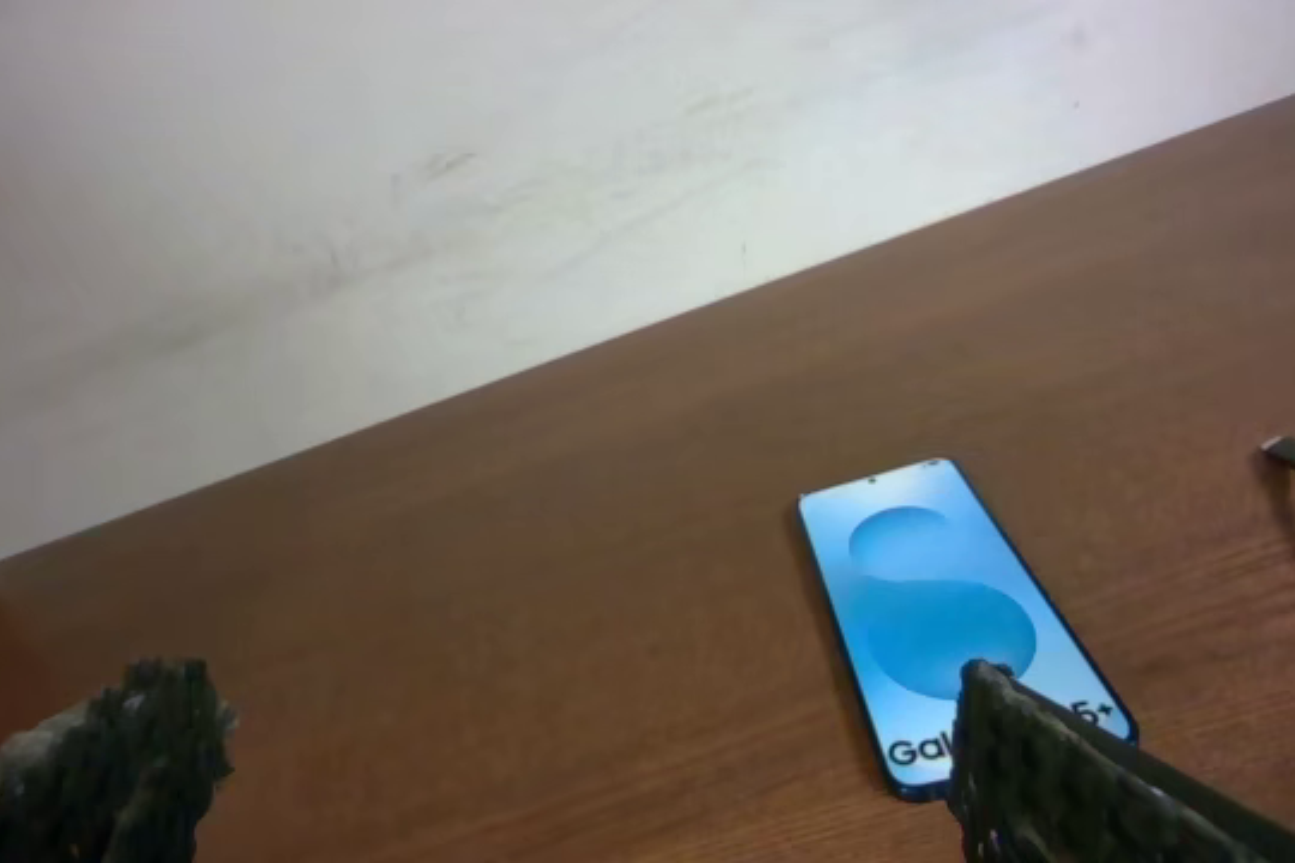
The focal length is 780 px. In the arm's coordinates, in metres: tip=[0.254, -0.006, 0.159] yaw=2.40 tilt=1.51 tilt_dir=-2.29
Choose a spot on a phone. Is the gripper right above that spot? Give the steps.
Phone: pixel (938, 598)
Going straight down, the gripper lands: below the picture
Error right in the picture ≈ 0.079 m
Error up in the picture ≈ 0.163 m
Picture right, in the arm's axes = (cos(yaw), sin(yaw)) = (cos(2.40), sin(2.40)) = (-0.737, 0.675)
Picture up, in the arm's axes = (-sin(yaw), cos(yaw)) = (-0.675, -0.737)
Move = error right × picture right + error up × picture up = 0.079 × (-0.737, 0.675) + 0.163 × (-0.675, -0.737) = (-0.168, -0.067) m
New position = tip + move = (0.254, -0.006) + (-0.168, -0.067) = (0.086, -0.073) m
Length of the move = √((-0.168)² + (-0.067)²) = 0.181 m
Lined up (within 0.02 m)? 0.181 ≥ 0.02, so no
